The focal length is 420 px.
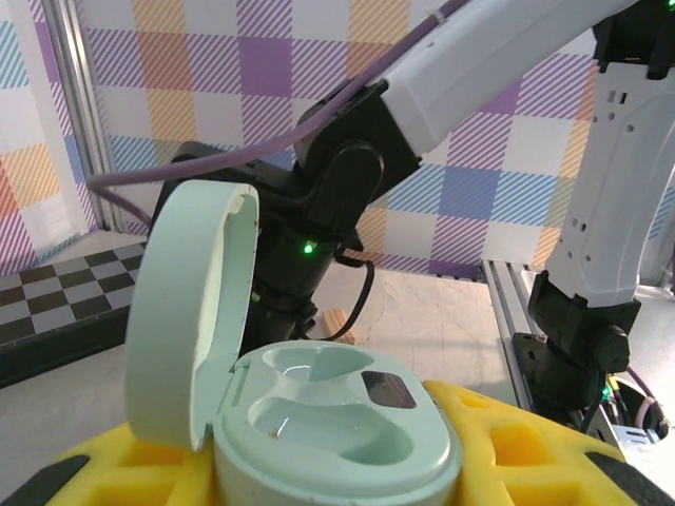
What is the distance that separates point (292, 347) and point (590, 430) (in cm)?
45.0

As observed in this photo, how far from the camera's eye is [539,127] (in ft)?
2.065

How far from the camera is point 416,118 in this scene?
0.243 metres

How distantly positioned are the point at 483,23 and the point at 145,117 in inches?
26.54

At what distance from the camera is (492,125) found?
64.1 centimetres

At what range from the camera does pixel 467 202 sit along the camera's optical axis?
2.303 feet

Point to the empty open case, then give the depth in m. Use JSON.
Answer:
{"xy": [340, 425], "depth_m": 0.068}

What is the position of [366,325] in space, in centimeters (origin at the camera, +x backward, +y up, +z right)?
(-55.9, -9.5, 4.7)

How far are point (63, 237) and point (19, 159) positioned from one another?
0.158 m

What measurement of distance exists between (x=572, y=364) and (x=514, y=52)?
313 mm

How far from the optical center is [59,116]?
712 millimetres

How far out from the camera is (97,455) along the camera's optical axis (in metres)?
0.061

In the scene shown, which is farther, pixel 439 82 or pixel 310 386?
pixel 439 82

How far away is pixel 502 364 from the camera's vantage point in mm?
502

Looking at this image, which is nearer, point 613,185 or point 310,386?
point 310,386

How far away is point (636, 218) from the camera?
0.325m

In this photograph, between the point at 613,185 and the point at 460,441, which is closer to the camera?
the point at 460,441

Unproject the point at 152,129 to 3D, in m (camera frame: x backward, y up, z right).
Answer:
(-0.752, 0.229, -0.327)
